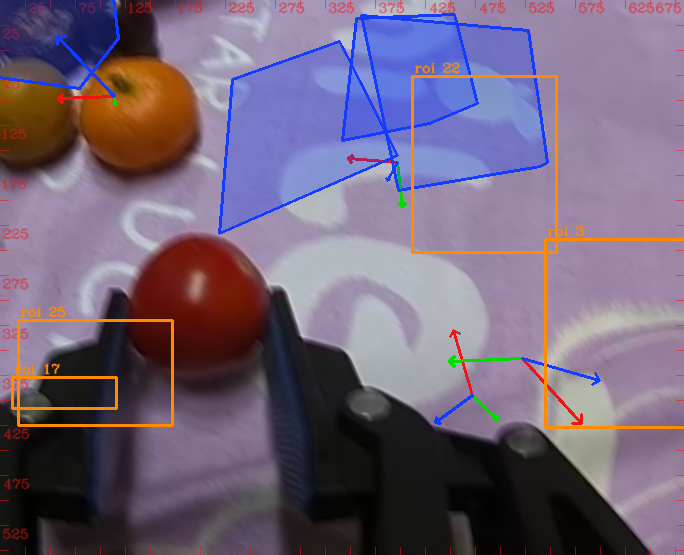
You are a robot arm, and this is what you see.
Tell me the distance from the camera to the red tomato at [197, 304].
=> 4.0 inches
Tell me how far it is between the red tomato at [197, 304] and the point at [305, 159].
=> 3.2 inches
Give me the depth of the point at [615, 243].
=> 6.2 inches
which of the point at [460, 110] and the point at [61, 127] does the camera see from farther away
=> the point at [460, 110]
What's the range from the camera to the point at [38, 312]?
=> 5.3 inches
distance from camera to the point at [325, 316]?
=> 5.7 inches
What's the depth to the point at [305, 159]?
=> 6.6 inches
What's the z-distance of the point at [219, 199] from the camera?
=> 6.2 inches
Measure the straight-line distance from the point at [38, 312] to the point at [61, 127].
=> 2.5 inches
